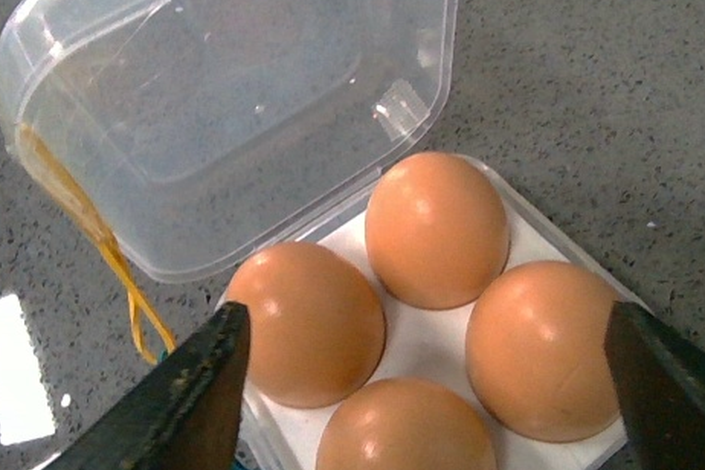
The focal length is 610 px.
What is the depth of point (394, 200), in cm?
16.7
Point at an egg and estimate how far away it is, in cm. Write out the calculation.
Pixel: (406, 461)
Opposite edges: (316, 460), (495, 460)
Size in the image = 495 − 316 = 179 px
Real size ≈ 4.0 cm
Distance from the camera = focal length × real size / size in the image = 610 × 4.0 / 179 = 13.6 cm
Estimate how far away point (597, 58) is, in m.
0.266
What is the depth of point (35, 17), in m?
0.104
